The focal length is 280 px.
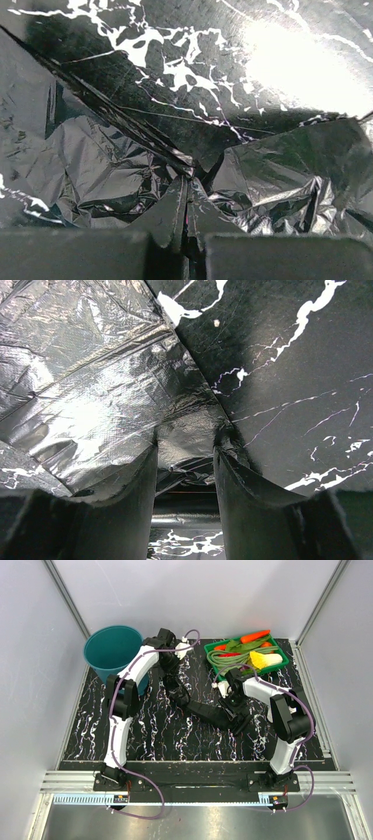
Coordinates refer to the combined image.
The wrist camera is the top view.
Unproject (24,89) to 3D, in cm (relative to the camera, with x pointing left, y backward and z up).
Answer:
(11.4, -19.9, 3.5)

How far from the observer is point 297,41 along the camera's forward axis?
192mm

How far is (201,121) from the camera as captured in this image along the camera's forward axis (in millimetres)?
213

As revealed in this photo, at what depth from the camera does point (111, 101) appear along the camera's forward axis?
21.0 centimetres

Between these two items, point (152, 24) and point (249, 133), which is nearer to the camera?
point (152, 24)

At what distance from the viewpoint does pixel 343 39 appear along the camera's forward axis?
19.1 centimetres

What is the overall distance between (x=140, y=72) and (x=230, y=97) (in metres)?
0.07

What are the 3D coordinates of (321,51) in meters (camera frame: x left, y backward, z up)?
(-0.094, -0.194, 0.061)

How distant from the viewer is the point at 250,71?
20.0 centimetres

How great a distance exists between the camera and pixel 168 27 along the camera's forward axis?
0.629ft

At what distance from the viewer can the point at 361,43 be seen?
0.626ft

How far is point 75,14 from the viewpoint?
0.19 m

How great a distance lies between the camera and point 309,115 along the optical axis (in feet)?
0.69

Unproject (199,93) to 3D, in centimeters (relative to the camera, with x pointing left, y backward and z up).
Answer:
(-0.9, -20.6, 3.4)

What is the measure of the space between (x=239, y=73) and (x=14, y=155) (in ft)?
0.60

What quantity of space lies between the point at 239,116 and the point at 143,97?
0.07 metres

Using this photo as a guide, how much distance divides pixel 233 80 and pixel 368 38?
0.10m

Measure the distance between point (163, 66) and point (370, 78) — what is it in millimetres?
148

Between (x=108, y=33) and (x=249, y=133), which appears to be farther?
(x=249, y=133)
